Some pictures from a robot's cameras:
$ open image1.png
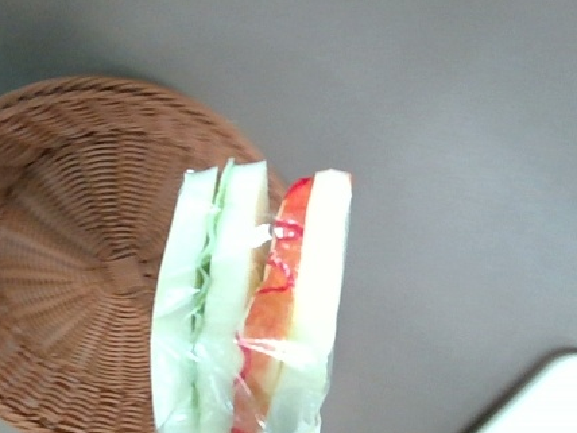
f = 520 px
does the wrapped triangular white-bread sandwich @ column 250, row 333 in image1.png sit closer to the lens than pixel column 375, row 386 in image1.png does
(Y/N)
Y.
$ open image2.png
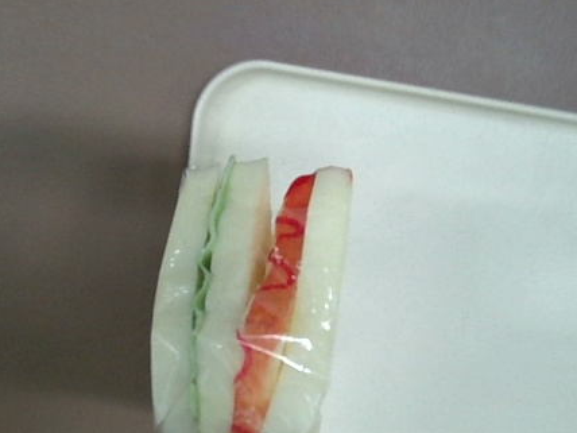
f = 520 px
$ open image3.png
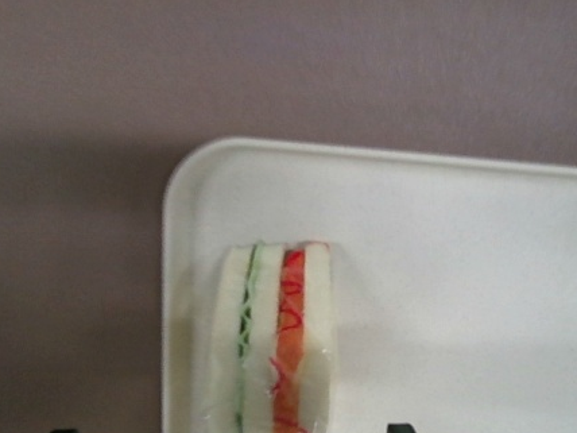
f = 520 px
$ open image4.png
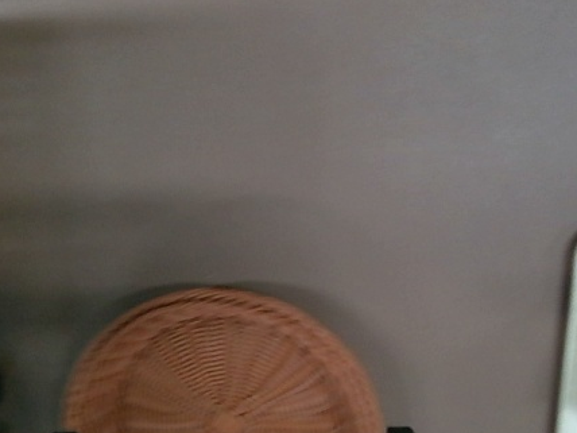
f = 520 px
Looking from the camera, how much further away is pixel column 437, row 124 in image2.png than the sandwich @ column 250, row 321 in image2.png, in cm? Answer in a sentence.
The depth offset of pixel column 437, row 124 in image2.png relative to the sandwich @ column 250, row 321 in image2.png is 15.1 cm.
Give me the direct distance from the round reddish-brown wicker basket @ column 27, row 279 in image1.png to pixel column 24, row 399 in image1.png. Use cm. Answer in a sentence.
A string stretched from the round reddish-brown wicker basket @ column 27, row 279 in image1.png to pixel column 24, row 399 in image1.png would measure 9.7 cm.
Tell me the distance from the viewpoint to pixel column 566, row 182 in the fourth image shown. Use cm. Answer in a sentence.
Pixel column 566, row 182 in the fourth image shown appears at a camera distance of 46.3 cm.
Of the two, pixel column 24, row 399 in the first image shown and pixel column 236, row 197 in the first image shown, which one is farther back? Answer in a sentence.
Out of pixel column 24, row 399 in the first image shown and pixel column 236, row 197 in the first image shown, the one further from the camera is pixel column 24, row 399 in the first image shown.
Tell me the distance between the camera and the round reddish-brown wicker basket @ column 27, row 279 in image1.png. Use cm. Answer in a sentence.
The camera is separated from the round reddish-brown wicker basket @ column 27, row 279 in image1.png by 42.7 cm.
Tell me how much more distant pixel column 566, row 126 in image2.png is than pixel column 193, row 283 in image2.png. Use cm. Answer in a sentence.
From the viewpoint, pixel column 566, row 126 in image2.png is farther than pixel column 193, row 283 in image2.png by approximately 14.4 cm.
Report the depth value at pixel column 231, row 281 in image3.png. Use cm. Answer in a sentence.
Seen from the camera, pixel column 231, row 281 in image3.png lies at a depth of 23.7 cm.
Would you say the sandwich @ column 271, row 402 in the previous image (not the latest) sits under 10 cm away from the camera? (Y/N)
N.
